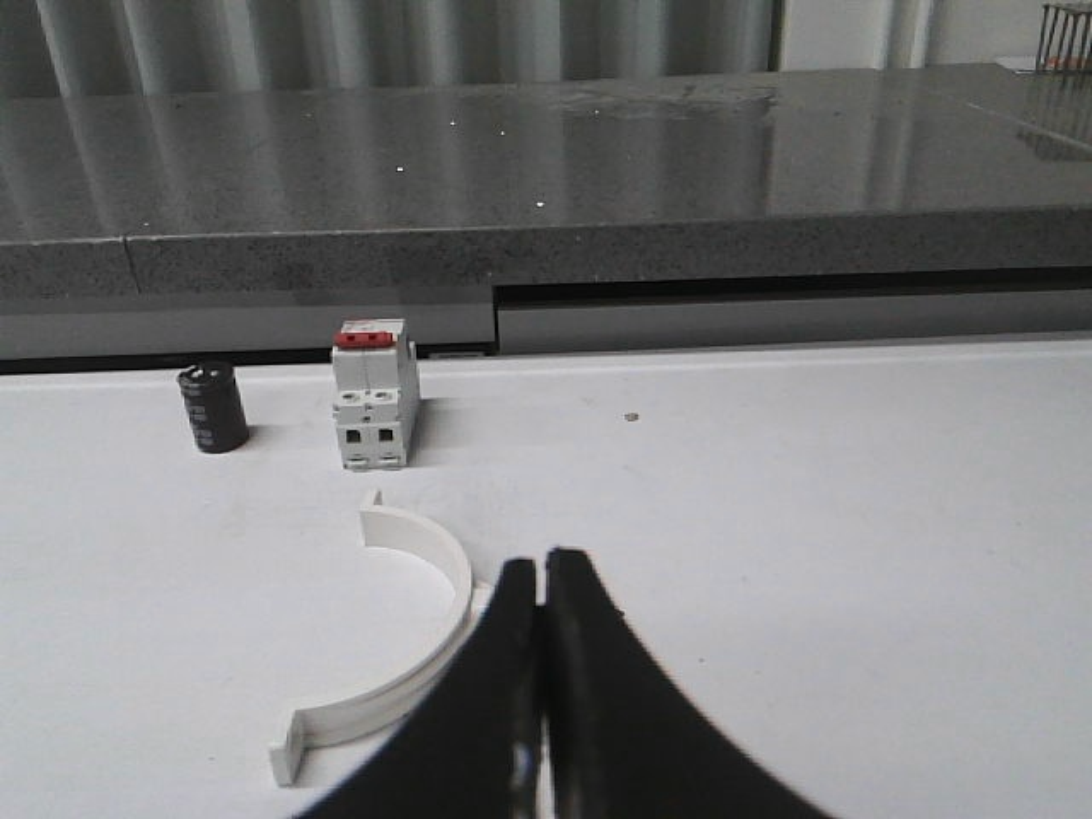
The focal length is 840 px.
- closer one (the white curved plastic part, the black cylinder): the white curved plastic part
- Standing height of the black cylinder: 5.0 centimetres
